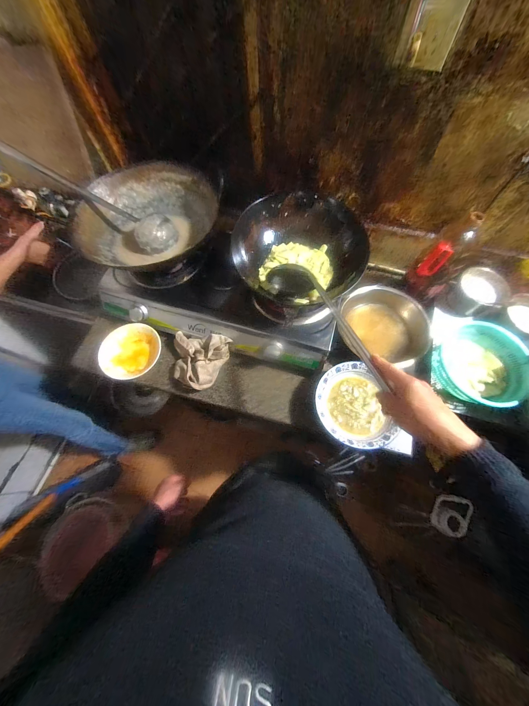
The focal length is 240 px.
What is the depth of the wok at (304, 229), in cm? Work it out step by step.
Edges: (230, 244), (370, 244)
Physical size ≈ 38.5 cm
Size in the image = 370 - 230 = 140 px
Distance = focal length · physical size / size in the image = 240 · 38.5 / 140 = 66.0 cm
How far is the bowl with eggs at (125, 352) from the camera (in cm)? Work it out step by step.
Edges: (97, 352), (160, 352)
Physical size ≈ 18.7 cm
Size in the image = 160 - 97 = 63 px
Distance = focal length · physical size / size in the image = 240 · 18.7 / 63 = 71.2 cm
